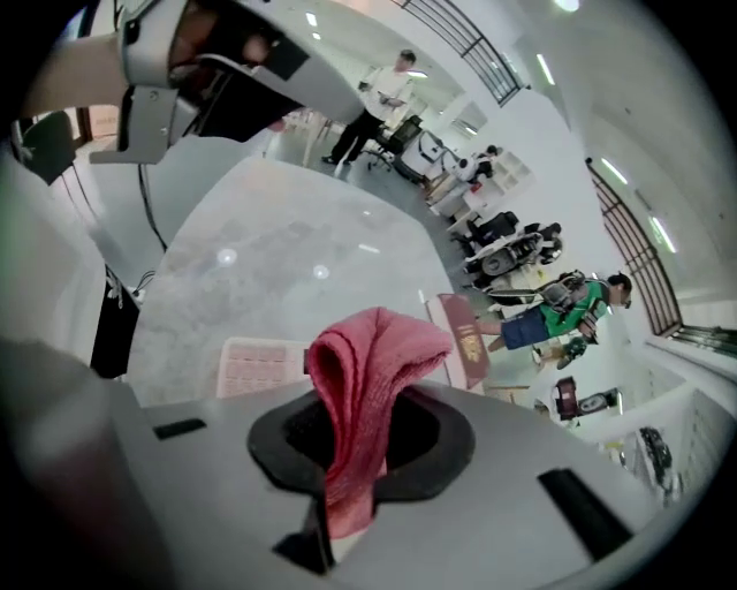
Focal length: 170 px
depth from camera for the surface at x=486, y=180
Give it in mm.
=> 2808 mm
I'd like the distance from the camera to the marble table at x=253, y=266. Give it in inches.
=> 9.3 in
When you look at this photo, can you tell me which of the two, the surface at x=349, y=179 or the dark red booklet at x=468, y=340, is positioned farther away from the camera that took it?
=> the surface at x=349, y=179
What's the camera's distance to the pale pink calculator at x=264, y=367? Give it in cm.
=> 17.4 cm
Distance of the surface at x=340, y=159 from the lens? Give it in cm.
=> 215.5 cm
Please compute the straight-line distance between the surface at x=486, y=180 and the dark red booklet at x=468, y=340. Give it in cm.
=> 402.0 cm
